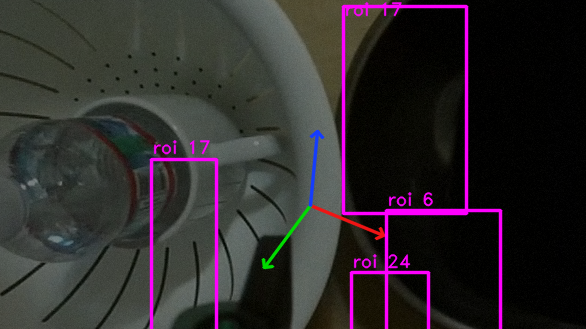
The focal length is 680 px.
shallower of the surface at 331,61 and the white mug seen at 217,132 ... the white mug seen at 217,132
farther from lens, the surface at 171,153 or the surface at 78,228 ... the surface at 171,153
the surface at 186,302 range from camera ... 0.455 m
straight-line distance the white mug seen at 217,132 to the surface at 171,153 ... 0.044 m
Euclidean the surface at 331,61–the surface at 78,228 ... 0.216 m
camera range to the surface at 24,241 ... 0.291 m
